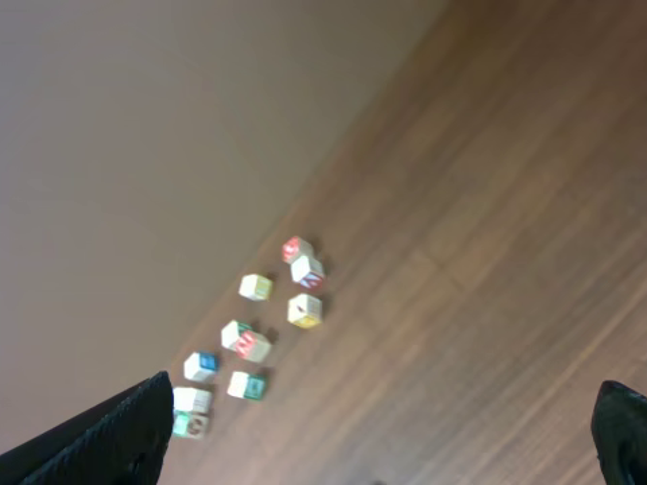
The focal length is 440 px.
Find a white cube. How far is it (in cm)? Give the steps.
Position in the image: (303, 305)
Opposite edges: (305, 294), (305, 328)
Size in pixels = 328 - 294 = 34 px
True size ~ 4.3 cm
Distance from the camera = focal length * true size / size in pixels = 440 * 4.3 / 34 = 55.6 cm
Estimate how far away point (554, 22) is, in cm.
53.0
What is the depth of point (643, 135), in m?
0.395
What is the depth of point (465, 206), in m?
0.490
